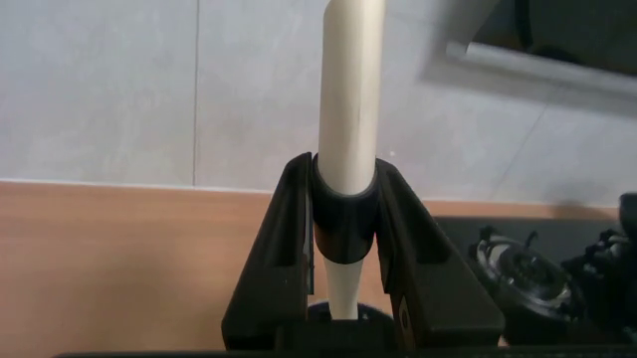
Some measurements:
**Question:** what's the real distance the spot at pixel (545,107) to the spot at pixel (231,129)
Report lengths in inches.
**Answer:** 25.5 inches

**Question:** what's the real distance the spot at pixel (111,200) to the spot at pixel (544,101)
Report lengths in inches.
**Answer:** 34.0 inches

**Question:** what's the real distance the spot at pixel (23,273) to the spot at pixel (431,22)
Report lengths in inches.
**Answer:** 27.7 inches

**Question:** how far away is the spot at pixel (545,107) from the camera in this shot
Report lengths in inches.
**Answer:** 26.1 inches

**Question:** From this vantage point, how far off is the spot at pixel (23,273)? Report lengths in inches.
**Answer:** 16.4 inches

